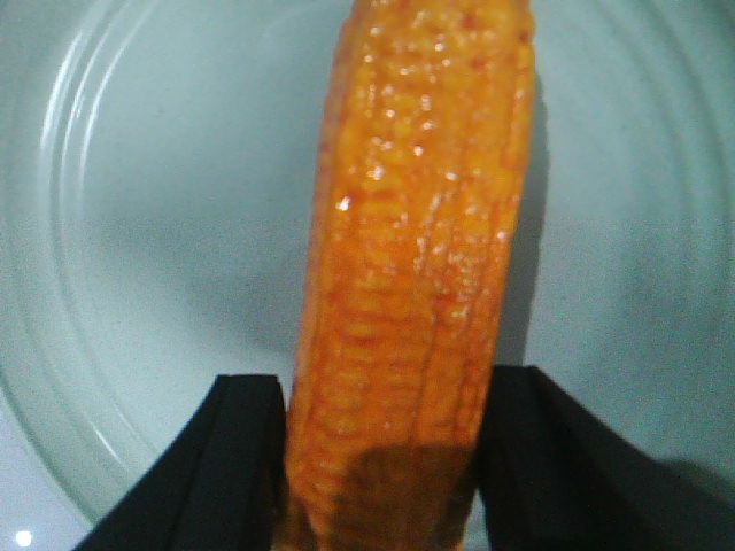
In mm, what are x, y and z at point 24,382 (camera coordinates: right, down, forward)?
(-92, 33, 155)

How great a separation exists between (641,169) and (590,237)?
0.017m

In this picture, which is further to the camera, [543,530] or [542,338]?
[542,338]

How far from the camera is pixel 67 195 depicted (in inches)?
6.24

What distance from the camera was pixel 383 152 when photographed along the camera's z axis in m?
0.087

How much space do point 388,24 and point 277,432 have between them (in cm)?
7.0

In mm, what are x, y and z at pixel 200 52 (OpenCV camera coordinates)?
(-42, -53, 145)

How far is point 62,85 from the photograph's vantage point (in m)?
0.152

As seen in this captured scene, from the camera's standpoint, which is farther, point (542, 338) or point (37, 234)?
point (37, 234)

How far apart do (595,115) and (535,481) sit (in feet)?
0.259

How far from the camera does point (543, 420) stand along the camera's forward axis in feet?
0.313

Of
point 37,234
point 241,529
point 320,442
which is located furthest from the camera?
point 37,234

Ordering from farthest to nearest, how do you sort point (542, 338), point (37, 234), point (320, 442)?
point (37, 234) > point (542, 338) > point (320, 442)

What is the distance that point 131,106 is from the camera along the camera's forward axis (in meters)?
0.152

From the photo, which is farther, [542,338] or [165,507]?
[542,338]

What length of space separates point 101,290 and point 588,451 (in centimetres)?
13.6

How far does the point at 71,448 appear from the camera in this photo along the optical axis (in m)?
0.156

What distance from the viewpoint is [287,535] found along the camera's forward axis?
0.328 feet

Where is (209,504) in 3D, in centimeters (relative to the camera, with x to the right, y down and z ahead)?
(-2.1, 3.3, 7.8)

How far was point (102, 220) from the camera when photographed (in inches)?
6.28

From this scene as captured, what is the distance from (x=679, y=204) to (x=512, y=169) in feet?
0.171

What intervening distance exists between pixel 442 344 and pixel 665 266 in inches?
2.41

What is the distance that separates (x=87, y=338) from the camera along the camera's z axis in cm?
16.3
